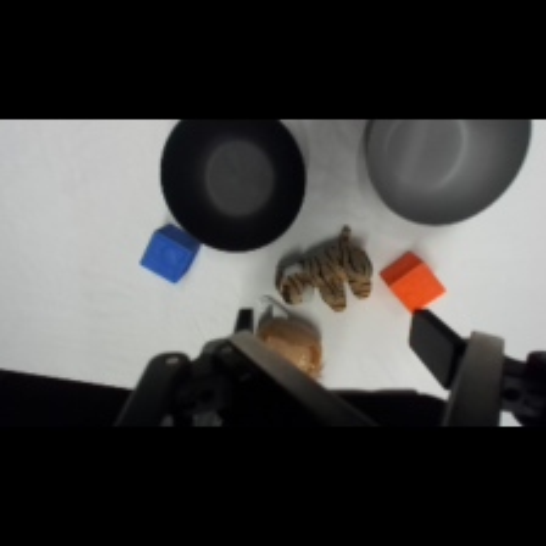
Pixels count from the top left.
**Question:** Estimate how far from the lens the grey bowl seen at x=447, y=166 is.
1) 23 cm
2) 13 cm
3) 39 cm
4) 8 cm
**Answer:** 3) 39 cm

**Question:** Estimate how far from the lens the orange cube seen at x=413, y=281 is.
1) 40 cm
2) 83 cm
3) 173 cm
**Answer:** 1) 40 cm

**Question:** Estimate how far from the lens the tiger is.
1) 58 cm
2) 39 cm
**Answer:** 2) 39 cm

**Question:** Estimate how far from the lens the blue cube seen at x=169, y=254 is.
1) 40 cm
2) 75 cm
**Answer:** 1) 40 cm

**Question:** Estimate how far from the lens the black bowl seen at x=232, y=181 is.
1) 41 cm
2) 79 cm
**Answer:** 1) 41 cm

**Question:** Estimate how far from the lens the brown ball-like toy is.
1) 41 cm
2) 76 cm
3) 22 cm
**Answer:** 1) 41 cm

